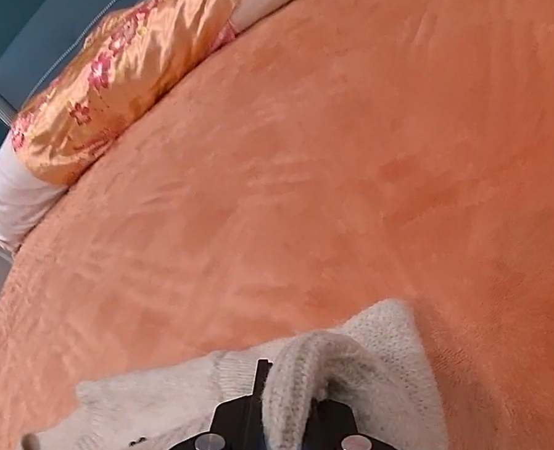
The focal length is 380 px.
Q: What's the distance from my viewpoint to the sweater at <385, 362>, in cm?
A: About 13.0 cm.
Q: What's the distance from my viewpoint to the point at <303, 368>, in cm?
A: About 10.5 cm.
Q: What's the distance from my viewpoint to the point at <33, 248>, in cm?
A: About 80.3 cm.
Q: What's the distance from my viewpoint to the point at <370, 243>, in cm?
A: About 17.9 cm.
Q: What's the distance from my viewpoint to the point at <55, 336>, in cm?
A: About 38.2 cm.
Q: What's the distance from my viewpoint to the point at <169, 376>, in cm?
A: About 20.3 cm.
